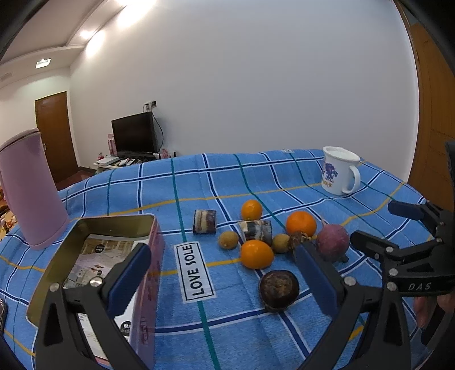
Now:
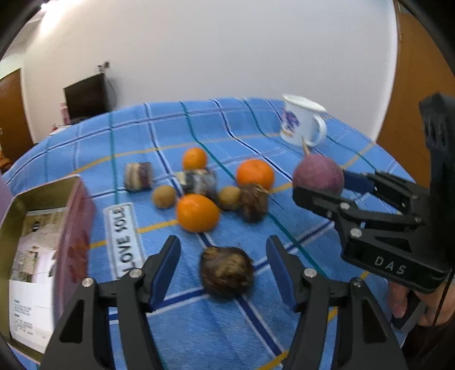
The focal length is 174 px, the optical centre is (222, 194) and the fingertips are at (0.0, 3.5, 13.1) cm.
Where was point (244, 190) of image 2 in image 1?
[293, 237]
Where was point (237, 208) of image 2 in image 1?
[287, 251]
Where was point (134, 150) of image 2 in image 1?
[196, 197]
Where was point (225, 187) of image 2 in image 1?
[277, 235]
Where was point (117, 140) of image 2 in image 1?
[180, 186]
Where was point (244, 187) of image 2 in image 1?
[293, 235]
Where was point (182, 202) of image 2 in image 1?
[245, 245]
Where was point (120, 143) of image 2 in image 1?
[183, 189]
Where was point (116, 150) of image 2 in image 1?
[180, 195]
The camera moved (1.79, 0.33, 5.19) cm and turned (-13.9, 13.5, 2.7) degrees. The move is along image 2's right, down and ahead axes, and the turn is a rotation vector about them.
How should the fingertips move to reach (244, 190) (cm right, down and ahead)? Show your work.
Match in image 1: (293, 237)
Lens distortion: small
With the camera's turn undone = (293, 237) rotated by (13.9, -13.5, -2.7) degrees = (248, 190)
Parallax in x = 248 − 244 = 4 px, too small to triangulate
Estimated depth ≈ 17.0 cm
Right of the camera = (x − centre x) × depth / focal length = (244 − 222) × 17.0 / 174 = 2.1 cm
Down from the camera = (y − centre y) × depth / focal length = (190 − 194) × 17.0 / 174 = -0.4 cm
Offset = (right, down, depth) − fingertips = (2.1, -0.4, 17.0) − (0.0, 3.5, 13.1) = (2.1, -3.9, 3.9) cm
Between the fingers? no
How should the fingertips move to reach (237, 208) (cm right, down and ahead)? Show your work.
Match in image 1: (287, 251)
Lens distortion: small
With the camera's turn undone = (287, 251) rotated by (13.9, -13.5, -2.7) degrees = (243, 203)
Parallax in x = 243 − 237 = 6 px, too small to triangulate
Estimated depth ≈ 18.3 cm
Right of the camera = (x − centre x) × depth / focal length = (237 − 222) × 18.3 / 174 = 1.6 cm
Down from the camera = (y − centre y) × depth / focal length = (208 − 194) × 18.3 / 174 = 1.5 cm
Offset = (right, down, depth) − fingertips = (1.6, 1.5, 18.3) − (0.0, 3.5, 13.1) = (1.6, -2.0, 5.2) cm
Between the fingers? no
